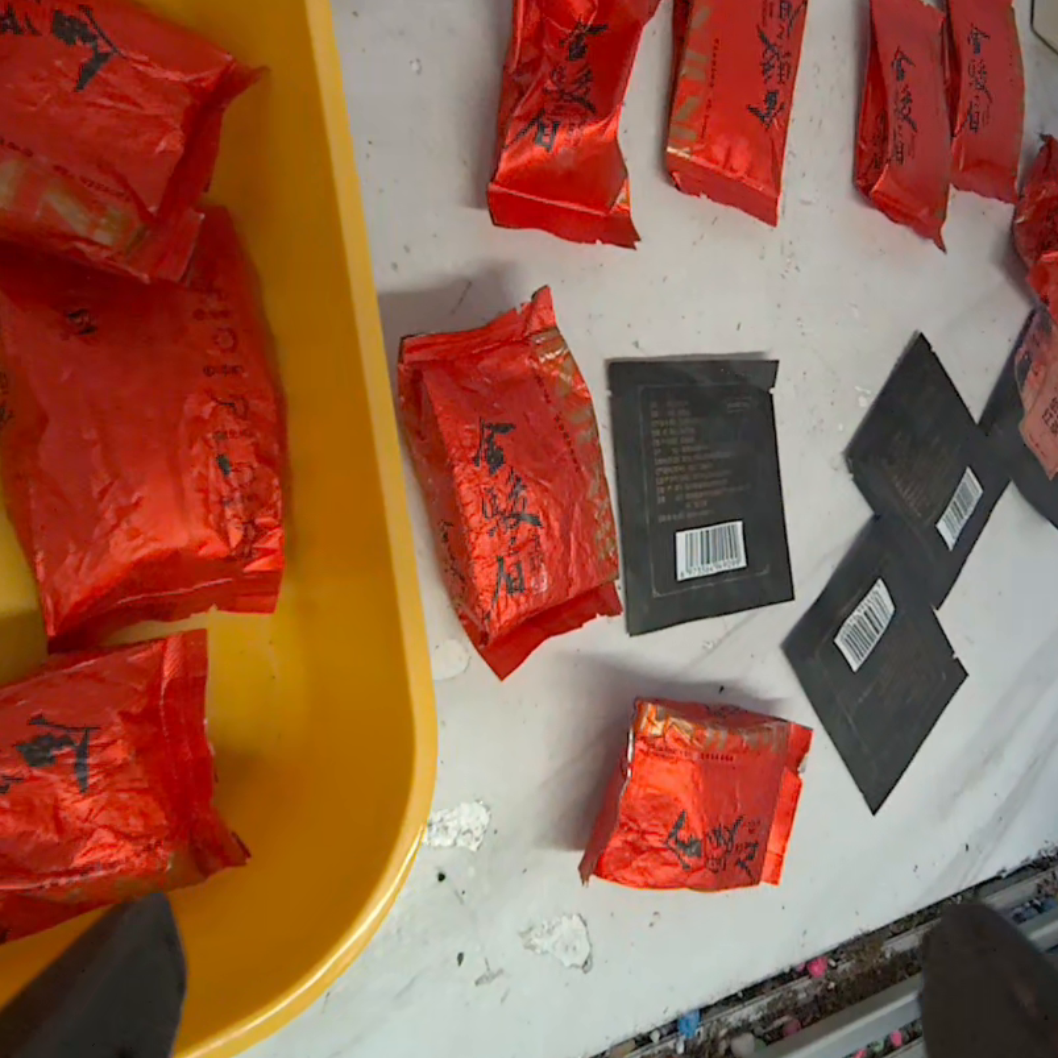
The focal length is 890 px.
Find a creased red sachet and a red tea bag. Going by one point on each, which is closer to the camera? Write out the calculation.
Creased red sachet: pixel (695, 820), depth ≈ 28.6 cm
Red tea bag: pixel (501, 431), depth ≈ 25.1 cm
Compare the depths: 25.1 < 28.6
Closer: red tea bag
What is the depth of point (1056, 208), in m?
0.437
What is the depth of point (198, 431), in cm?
20.6
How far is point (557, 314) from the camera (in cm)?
29.6
